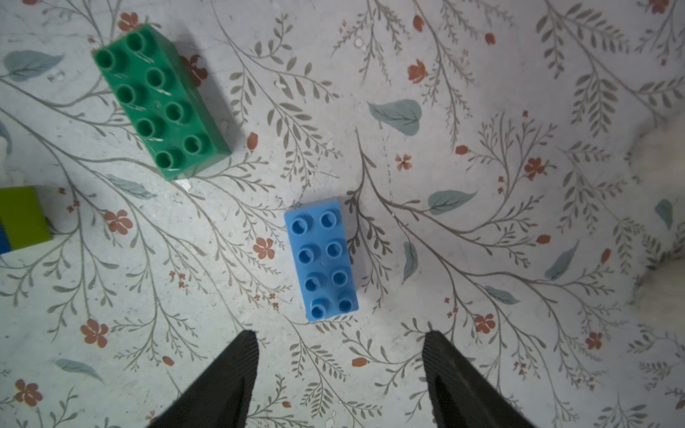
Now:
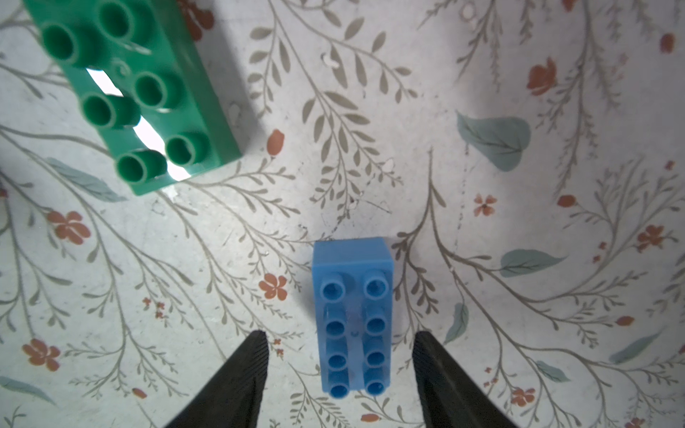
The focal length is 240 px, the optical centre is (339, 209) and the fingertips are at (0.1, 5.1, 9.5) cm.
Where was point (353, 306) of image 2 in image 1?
[316, 239]
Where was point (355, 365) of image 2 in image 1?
[327, 289]
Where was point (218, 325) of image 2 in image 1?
[226, 287]
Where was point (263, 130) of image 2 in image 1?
[243, 134]
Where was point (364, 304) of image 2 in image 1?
[322, 234]
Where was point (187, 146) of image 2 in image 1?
[196, 142]
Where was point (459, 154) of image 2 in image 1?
[376, 129]
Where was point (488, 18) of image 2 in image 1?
[372, 44]
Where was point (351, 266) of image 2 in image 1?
[309, 210]
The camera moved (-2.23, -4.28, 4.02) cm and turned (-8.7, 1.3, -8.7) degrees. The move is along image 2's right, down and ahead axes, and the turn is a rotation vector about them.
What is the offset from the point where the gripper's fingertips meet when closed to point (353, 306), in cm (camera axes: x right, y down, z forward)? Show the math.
Same point in image 1: (316, 239)
Lens distortion: small
Corrected for the turn = (316, 239) rotated by (8.7, -1.3, 8.7) degrees = (309, 198)
Disparity in y = 198 − 306 = -108 px
Pixels from centre = 198 − 209 = -11 px
Depth = (focal length × move down − pixels from centre × move ahead) / disparity = (240 × (-4.28) − (-11) × 4.02) / (-108) = (-1027.2 − (-44.22)) / (-108) = -982.98 / (-108) = 9.1 cm
Right of the camera ≈ 0.5 cm
Down from the camera ≈ 3.4 cm
From the fingertips = (right, down, depth) − fingertips = (0.5, 3.4, 9.1) − (0.1, 5.1, 9.5) = (0.4, -1.7, -0.4) cm
Is that point where the fingertips would close? maybe
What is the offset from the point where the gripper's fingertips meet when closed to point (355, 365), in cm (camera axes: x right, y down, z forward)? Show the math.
Same point in image 1: (327, 289)
Lens distortion: small
Corrected for the turn = (327, 289) rotated by (8.7, -1.3, 8.7) degrees = (313, 247)
Disparity in y = 247 − 365 = -118 px
Pixels from centre = 247 − 209 = 38 px
Depth = (focal length × move down − pixels from centre × move ahead) / disparity = (240 × (-4.28) − 38 × 4.02) / (-118) = (-1027.2 − 152.76) / (-118) = -1179.96 / (-118) = 10.0 cm
Right of the camera ≈ 0.6 cm
Down from the camera ≈ 6.1 cm
From the fingertips = (right, down, depth) − fingertips = (0.6, 6.1, 10.0) − (0.1, 5.1, 9.5) = (0.5, 1.0, 0.5) cm
Is that point where the fingertips would close? maybe
